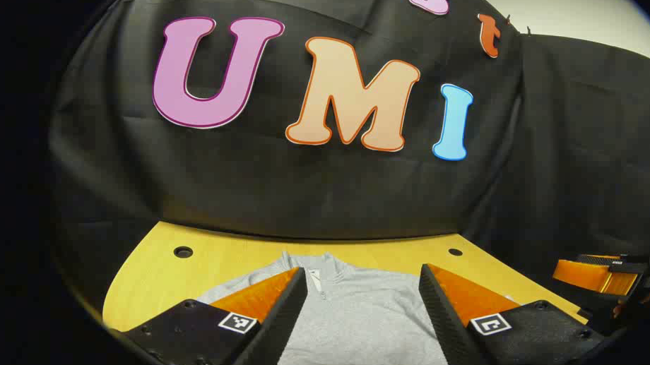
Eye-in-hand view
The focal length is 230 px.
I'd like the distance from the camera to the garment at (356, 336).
30.5cm
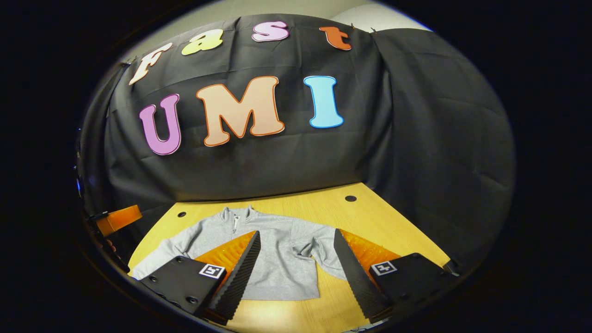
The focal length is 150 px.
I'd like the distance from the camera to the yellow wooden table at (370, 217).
50.2cm
